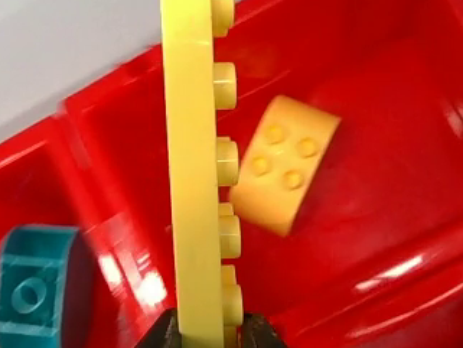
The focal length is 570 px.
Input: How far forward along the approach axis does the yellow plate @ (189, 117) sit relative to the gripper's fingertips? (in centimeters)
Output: 0.9
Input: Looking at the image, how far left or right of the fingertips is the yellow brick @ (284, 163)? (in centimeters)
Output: 3.1 right
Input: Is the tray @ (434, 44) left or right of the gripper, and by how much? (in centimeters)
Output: 9.9 right
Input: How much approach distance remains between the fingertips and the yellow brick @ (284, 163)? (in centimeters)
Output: 10.8
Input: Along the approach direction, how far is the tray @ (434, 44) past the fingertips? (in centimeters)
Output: 15.3
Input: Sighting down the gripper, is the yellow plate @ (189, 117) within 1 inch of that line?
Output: No.
